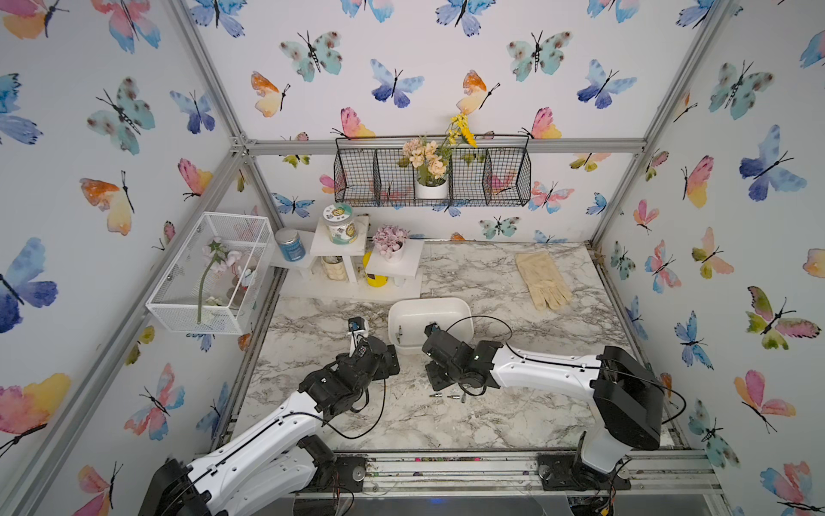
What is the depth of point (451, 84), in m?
0.854
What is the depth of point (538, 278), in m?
1.114
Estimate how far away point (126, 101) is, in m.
0.625
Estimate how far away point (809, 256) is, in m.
0.557
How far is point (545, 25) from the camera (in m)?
0.760
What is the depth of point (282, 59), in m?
0.798
